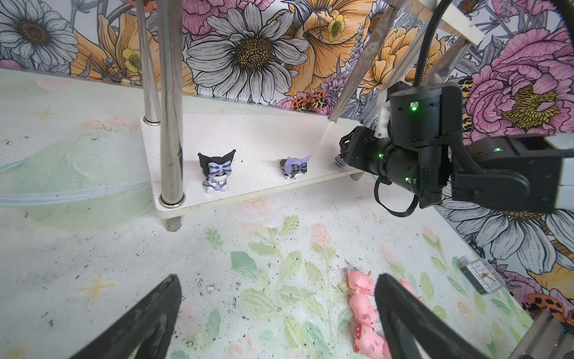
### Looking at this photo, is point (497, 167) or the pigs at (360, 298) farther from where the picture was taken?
The pigs at (360, 298).

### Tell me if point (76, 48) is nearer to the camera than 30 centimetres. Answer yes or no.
No.

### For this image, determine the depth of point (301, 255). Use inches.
13.8 inches.

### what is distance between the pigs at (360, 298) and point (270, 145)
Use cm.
29.5 centimetres.

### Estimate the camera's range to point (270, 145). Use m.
0.415 metres.

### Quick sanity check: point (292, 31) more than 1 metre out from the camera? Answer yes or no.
No.

